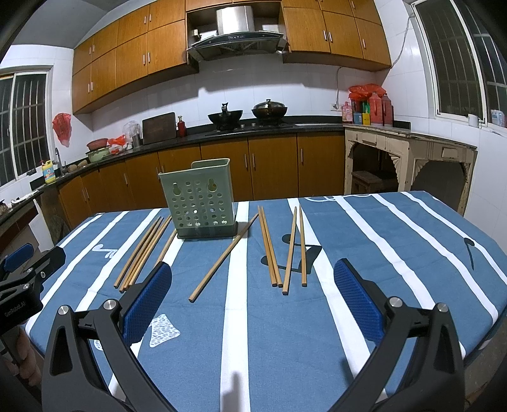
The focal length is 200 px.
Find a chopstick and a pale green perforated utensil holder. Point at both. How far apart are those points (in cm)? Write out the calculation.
Chopstick: at (210, 273), depth ~ 28.6 cm
Pale green perforated utensil holder: at (198, 193), depth ~ 35.3 cm
Offset across the image ~ 13.3 cm
Depth offset = 35.3 - 28.6 = 6.7 cm
Total distance = sqrt(offset across the image**2 + depth offset**2) = sqrt(13.3**2 + 6.7**2) = 14.9 cm
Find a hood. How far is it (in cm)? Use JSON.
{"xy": [236, 37], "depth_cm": 119.8}
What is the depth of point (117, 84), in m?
1.358
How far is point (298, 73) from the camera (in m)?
1.690
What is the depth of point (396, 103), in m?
1.428
